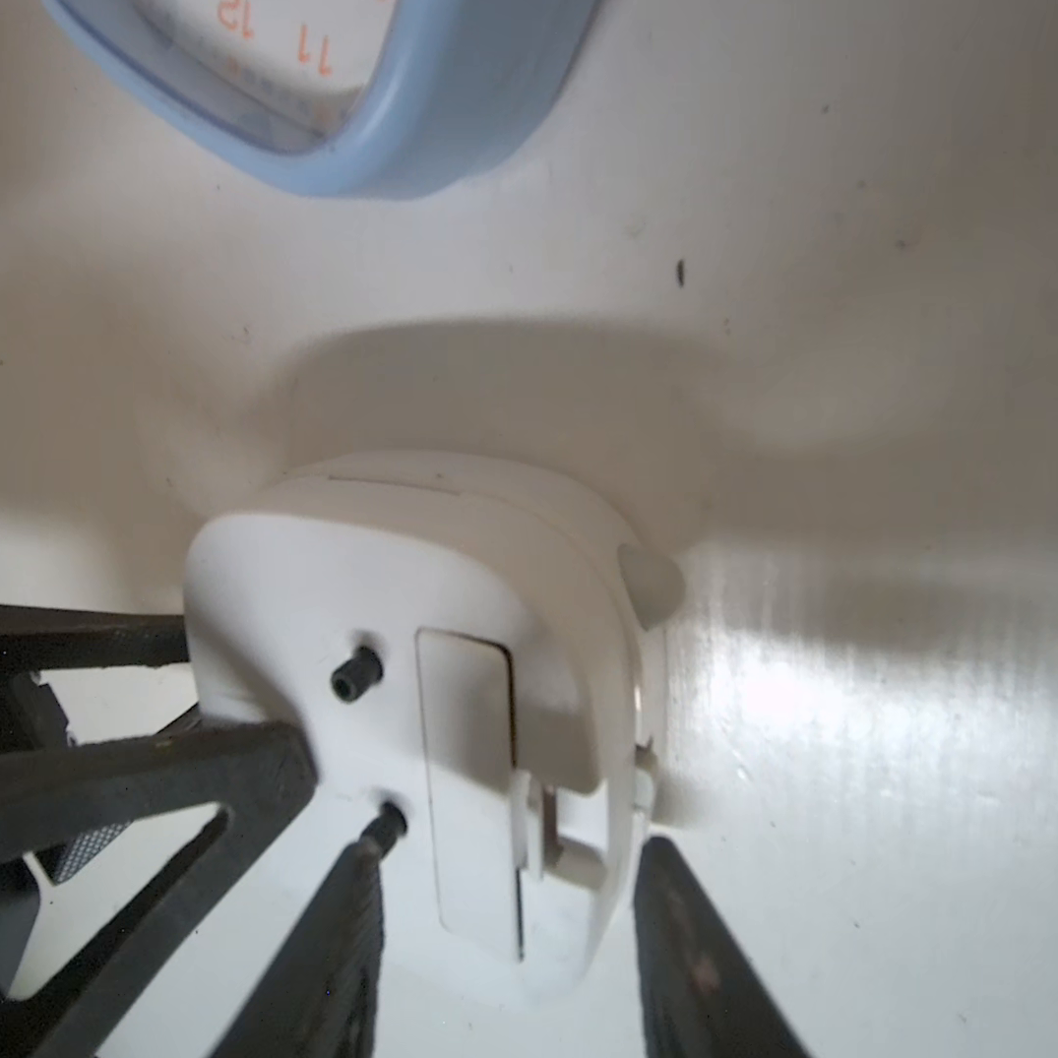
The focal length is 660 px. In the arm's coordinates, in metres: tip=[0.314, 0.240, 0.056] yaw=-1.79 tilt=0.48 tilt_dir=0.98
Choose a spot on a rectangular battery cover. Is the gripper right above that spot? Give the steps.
Rectangular battery cover: pixel (466, 794)
Going straight down, the gripper lands at: (532, 823)
Gap right in the image ≈ -0.012 m
Gap up in the image ≈ 0.002 m
Image right, in the arm's axes = (cos(yaw), sin(yaw)) = (cos(-1.79), sin(-1.79)) = (-0.217, -0.976)
Image up, in the arm's axes = (-sin(yaw), cos(yaw)) = (0.976, -0.217)
Move = gap right × image right + gap up × image up = -0.012 × (-0.217, -0.976) + 0.002 × (0.976, -0.217) = (0.005, 0.011) m
New position = tip + move = (0.314, 0.240) + (0.005, 0.011) = (0.319, 0.251) m
Distance to move = √(0.005² + 0.011²) = 0.012 m
Lined up (within 0.02 m)? 0.012 < 0.02, so yes
